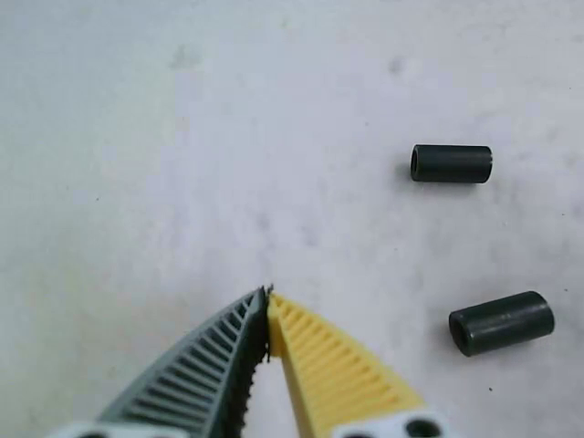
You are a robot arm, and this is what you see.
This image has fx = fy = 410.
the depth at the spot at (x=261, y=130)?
0.250 m
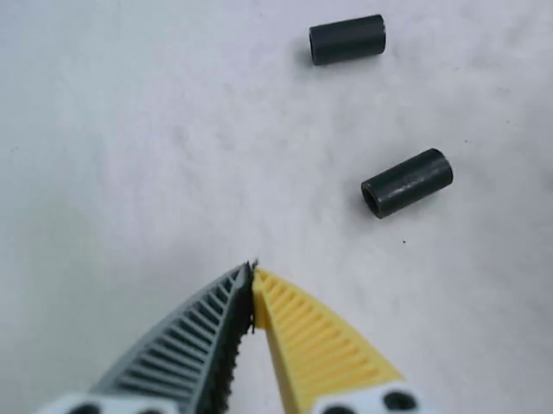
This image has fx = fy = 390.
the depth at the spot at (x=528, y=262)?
0.160 m
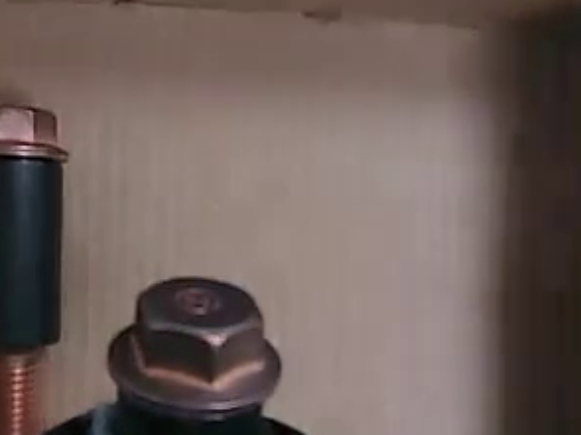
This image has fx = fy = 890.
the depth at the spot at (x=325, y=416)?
0.182 m
